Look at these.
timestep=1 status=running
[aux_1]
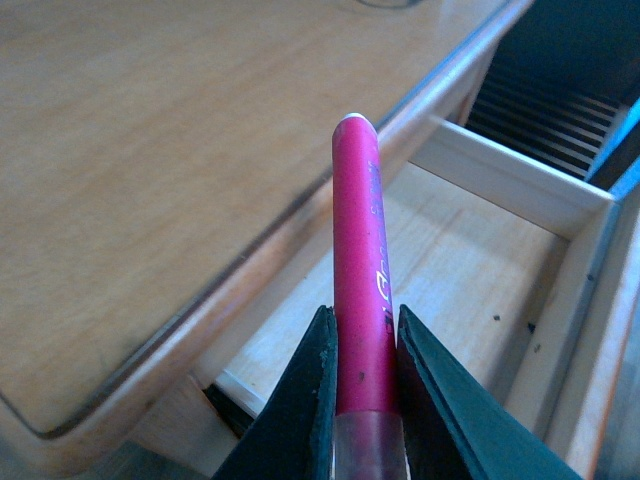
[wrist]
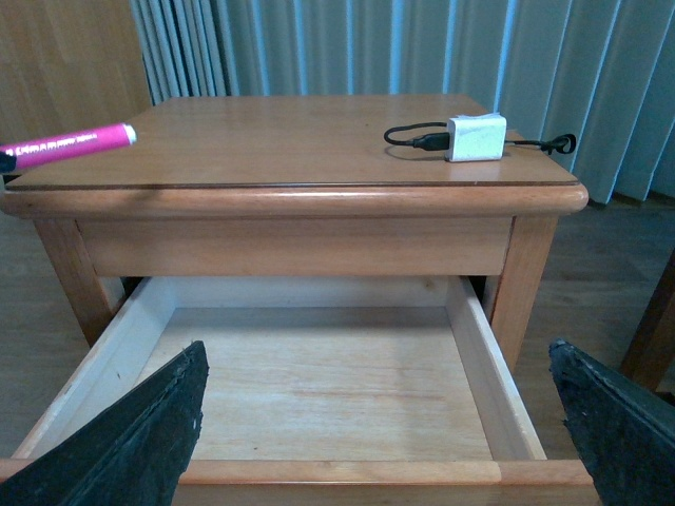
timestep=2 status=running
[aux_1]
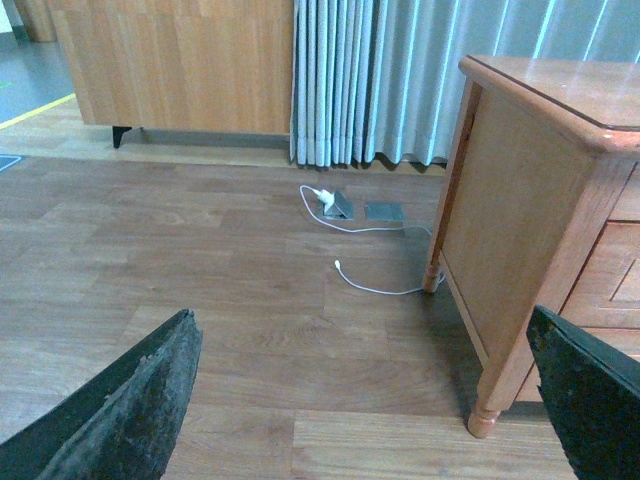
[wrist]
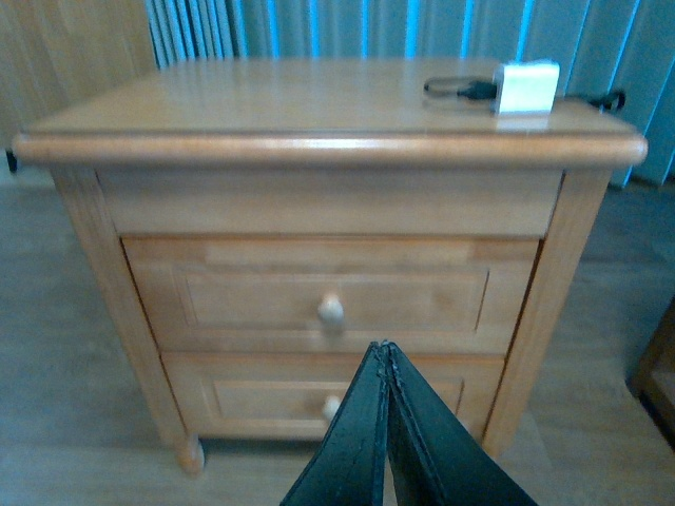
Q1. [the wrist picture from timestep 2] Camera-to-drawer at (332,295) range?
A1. The camera is 398 mm from the drawer at (332,295).

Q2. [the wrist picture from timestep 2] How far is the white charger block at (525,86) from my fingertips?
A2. About 317 mm straight-line.

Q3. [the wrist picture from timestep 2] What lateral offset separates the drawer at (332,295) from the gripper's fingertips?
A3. 14 mm left, approximately.

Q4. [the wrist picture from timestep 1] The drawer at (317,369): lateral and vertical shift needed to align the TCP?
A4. Move 30 mm left and 245 mm down.

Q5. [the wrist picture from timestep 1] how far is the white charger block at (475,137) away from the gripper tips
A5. About 308 mm from the white charger block at (475,137).

